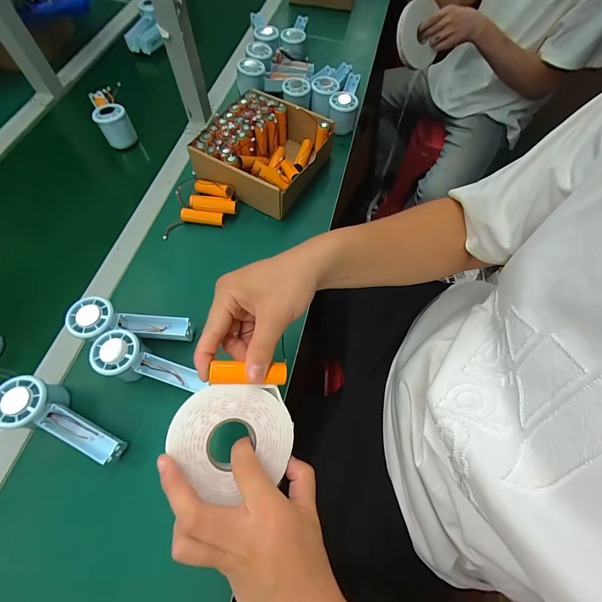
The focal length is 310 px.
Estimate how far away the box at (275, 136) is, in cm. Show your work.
Endpoints: (212, 119), (317, 175)
Actual size ~ 21.6 cm
Apparent size = sqrt((317 - 212)**2 + (175 - 119)**2) = 119 px
Depth = focal length * actual size / apparent size = 310 * 21.6 / 119 = 56.3 cm
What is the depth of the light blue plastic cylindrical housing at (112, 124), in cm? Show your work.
Endpoints: (104, 105), (127, 149)
Actual size ~ 9.4 cm
Apparent size = sqrt((127 - 104)**2 + (149 - 105)**2) = 50 px
Depth = focal length * actual size / apparent size = 310 * 9.4 / 50 = 58.3 cm
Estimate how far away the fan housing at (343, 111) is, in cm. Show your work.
Endpoints: (343, 91), (343, 135)
Actual size ~ 9.0 cm
Apparent size = 135 - 91 = 44 px
Depth = focal length * actual size / apparent size = 310 * 9.0 / 44 = 63.4 cm
